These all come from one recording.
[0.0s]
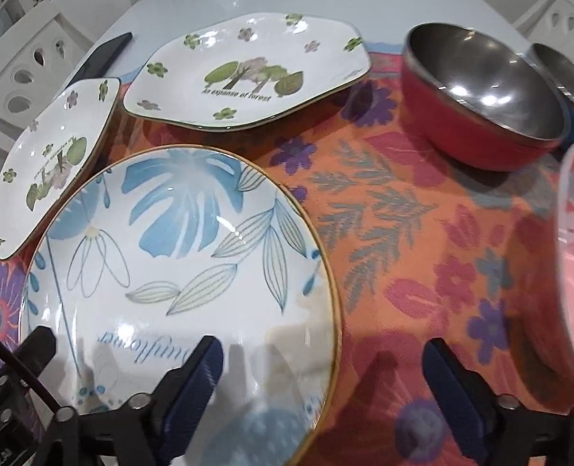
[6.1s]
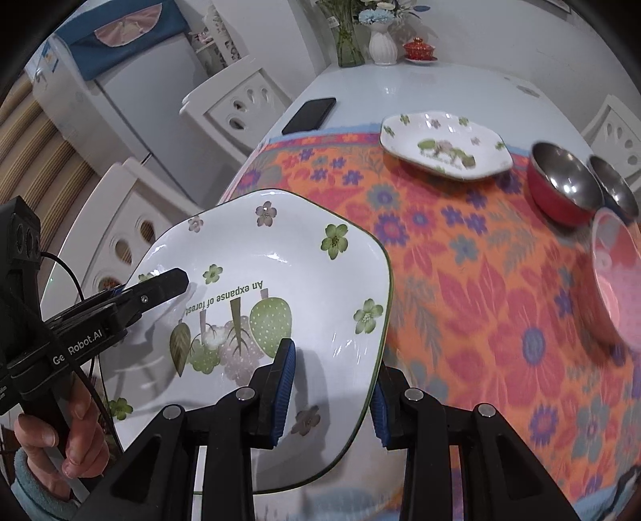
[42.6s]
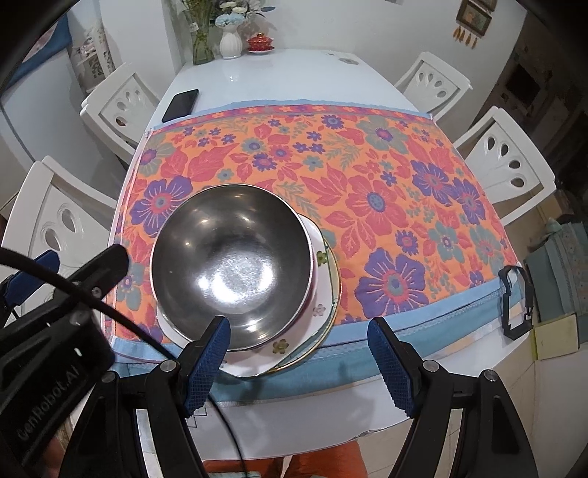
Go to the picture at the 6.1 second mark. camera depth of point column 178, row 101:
675 mm
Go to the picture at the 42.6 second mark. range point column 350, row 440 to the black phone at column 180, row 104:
767 mm
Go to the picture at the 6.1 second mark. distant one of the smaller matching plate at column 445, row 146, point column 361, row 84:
point column 361, row 84
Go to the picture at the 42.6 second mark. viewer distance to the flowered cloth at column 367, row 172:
357 mm
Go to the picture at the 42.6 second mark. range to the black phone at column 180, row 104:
433 mm
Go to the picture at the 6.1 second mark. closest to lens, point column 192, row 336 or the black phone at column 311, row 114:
point column 192, row 336
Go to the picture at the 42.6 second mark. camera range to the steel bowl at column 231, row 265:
174 mm
